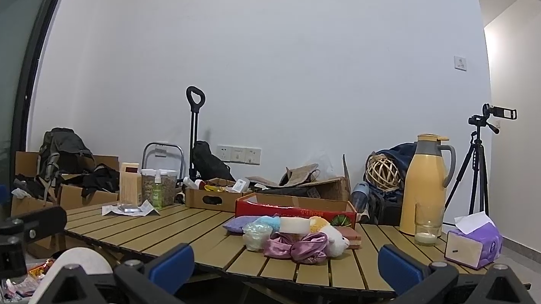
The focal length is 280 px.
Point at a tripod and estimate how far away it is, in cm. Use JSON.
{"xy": [477, 149], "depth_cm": 112.6}
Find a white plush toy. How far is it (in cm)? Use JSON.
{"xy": [338, 244], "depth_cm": 55.2}
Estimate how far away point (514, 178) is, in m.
2.041
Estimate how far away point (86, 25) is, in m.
1.596
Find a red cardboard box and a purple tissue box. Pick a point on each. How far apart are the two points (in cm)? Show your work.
Red cardboard box: at (253, 204), depth ≈ 75.2 cm
Purple tissue box: at (477, 249), depth ≈ 48.0 cm
Gap in the image plane ≈ 49.3 cm
Depth gap = 75.2 - 48.0 = 27.2 cm
Distance = sqrt(gap in the image plane^2 + depth gap^2) = sqrt(49.3^2 + 27.2^2) = 56.3 cm
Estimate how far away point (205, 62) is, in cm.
156.2
